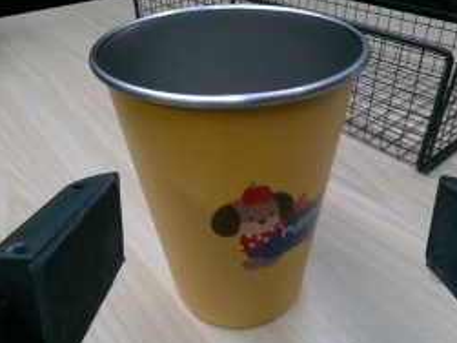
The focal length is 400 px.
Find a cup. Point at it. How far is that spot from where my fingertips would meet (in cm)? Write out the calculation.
Where the fingertips would meet: at (267, 187), depth ~ 11.2 cm
Cup: at (226, 77), depth ~ 17.1 cm
Ahead = object depth - fingertip depth = 17.1 - 11.2 = 5.9 cm
Right of the fingertips ~ -1.3 cm
Down from the fingertips ~ -4.4 cm
Straight-line distance = sqrt(ahead**2 + right**2 + down**2) = sqrt(5.9**2 + (-1.3)**2 + (-4.4)**2) = 7.5 cm
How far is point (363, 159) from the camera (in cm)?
26.4
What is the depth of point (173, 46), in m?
0.16
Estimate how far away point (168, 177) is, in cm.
11.6
